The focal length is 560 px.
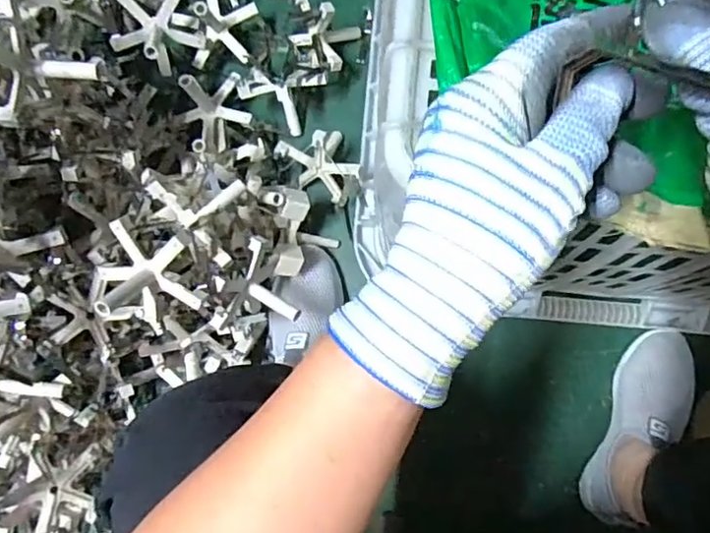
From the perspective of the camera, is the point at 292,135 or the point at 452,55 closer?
the point at 452,55

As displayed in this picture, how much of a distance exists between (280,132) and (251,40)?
0.128 metres

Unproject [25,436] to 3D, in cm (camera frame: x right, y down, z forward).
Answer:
(-37.4, 19.4, 67.2)

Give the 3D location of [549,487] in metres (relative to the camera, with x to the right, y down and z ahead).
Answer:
(0.244, 0.275, 0.682)

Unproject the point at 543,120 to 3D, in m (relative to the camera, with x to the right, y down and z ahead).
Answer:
(0.071, -0.054, 0.205)

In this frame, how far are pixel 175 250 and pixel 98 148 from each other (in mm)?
174

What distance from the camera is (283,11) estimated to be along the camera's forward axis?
30.04 inches

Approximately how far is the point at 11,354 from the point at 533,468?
611 mm

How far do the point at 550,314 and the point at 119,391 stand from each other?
52.0cm

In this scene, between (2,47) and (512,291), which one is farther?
(2,47)

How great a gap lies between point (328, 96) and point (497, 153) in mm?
606

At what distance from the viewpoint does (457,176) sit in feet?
0.638

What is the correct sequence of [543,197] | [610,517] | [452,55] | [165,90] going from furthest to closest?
[165,90] > [610,517] > [452,55] > [543,197]

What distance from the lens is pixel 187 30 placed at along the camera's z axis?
719 millimetres

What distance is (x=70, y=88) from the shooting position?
579 millimetres

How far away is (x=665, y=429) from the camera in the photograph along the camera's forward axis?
594 mm

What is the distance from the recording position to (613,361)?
684mm

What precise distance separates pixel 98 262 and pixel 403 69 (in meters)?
0.390

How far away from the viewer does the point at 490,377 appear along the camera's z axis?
0.705 metres

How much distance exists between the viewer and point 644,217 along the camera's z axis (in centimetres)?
29.0

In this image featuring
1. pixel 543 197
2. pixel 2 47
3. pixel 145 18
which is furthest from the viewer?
pixel 145 18

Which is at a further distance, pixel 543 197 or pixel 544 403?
pixel 544 403

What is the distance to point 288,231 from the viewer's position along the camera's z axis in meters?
0.687
